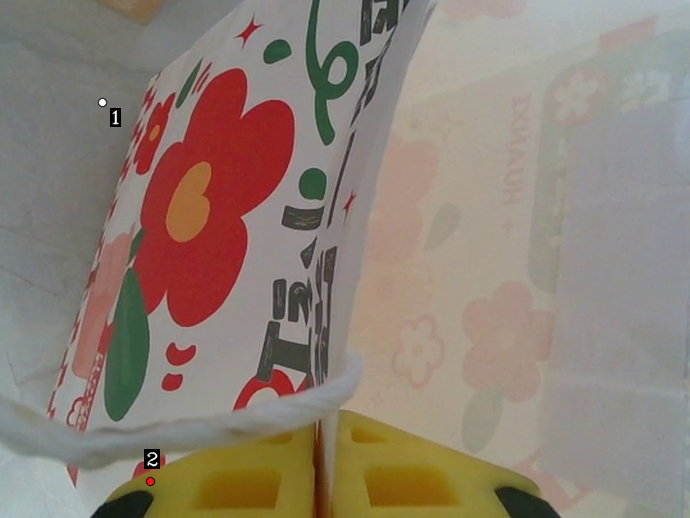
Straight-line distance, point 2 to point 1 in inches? 11.7 in
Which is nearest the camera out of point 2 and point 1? Point 2 sits closer.
